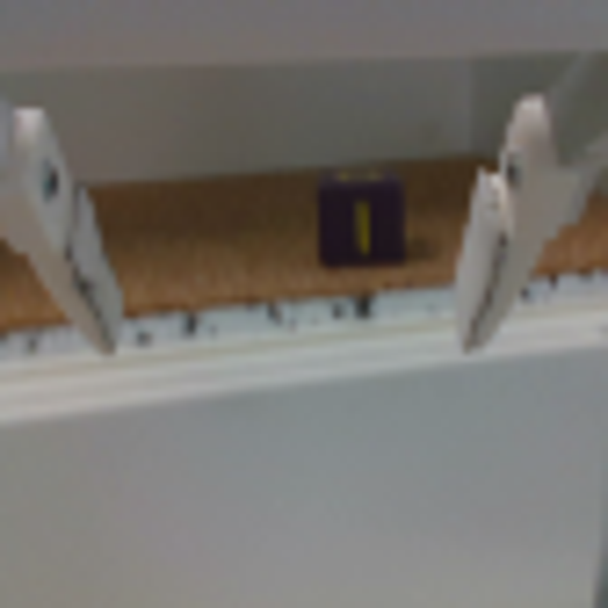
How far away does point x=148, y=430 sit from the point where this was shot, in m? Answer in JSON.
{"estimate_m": 0.230}

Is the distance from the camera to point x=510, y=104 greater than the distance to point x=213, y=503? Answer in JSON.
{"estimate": true}

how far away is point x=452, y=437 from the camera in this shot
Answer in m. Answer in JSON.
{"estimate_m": 0.243}

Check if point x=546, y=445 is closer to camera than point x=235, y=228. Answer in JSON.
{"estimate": true}

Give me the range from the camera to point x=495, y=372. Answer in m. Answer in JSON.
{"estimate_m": 0.249}

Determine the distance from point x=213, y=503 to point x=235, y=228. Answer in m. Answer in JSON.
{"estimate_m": 0.183}

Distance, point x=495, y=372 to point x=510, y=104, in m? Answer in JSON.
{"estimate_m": 0.316}

